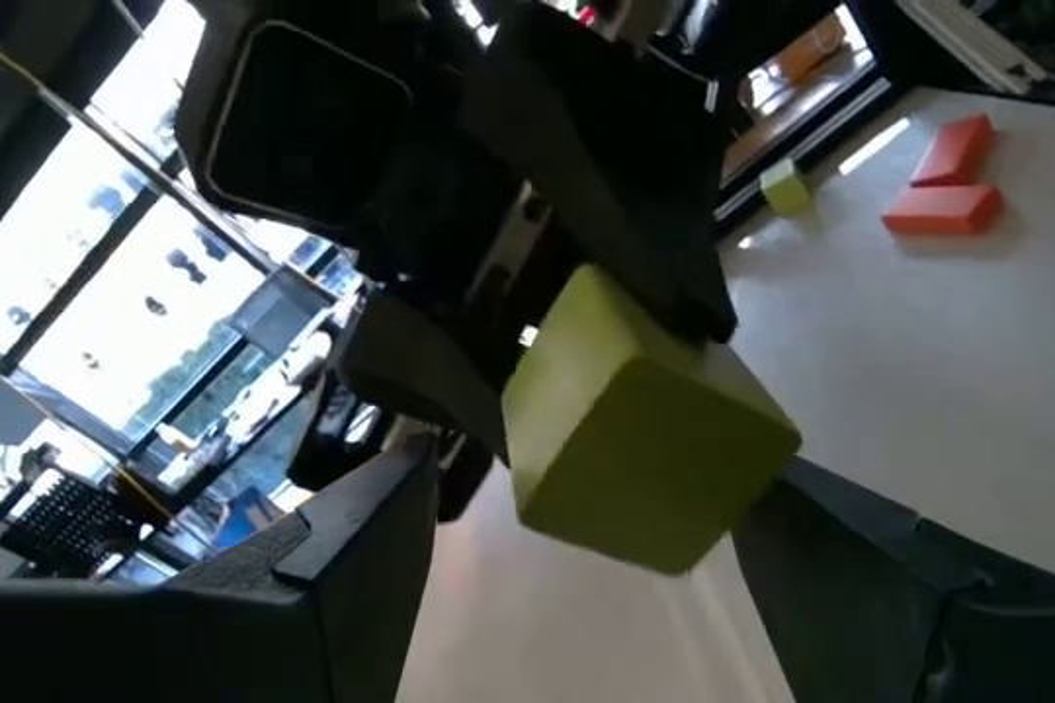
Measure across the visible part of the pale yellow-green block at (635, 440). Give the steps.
Actual span ≈ 3.1 cm
Opposite edges: (575, 543), (692, 347)
Span in pixels = √((692 − 575)² + (543 − 347)²) = 228 px
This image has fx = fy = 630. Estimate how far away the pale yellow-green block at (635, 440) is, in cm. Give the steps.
Distance = focal length × actual span ÷ span in pixels = 630 × 3.1 ÷ 228 = 8.6 cm
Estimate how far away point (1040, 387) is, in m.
0.293
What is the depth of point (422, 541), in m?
0.095
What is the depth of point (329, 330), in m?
2.102
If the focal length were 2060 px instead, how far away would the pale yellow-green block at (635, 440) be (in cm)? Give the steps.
Distance = focal length × actual span ÷ span in pixels = 2060 × 3.1 ÷ 228 = 28.0 cm
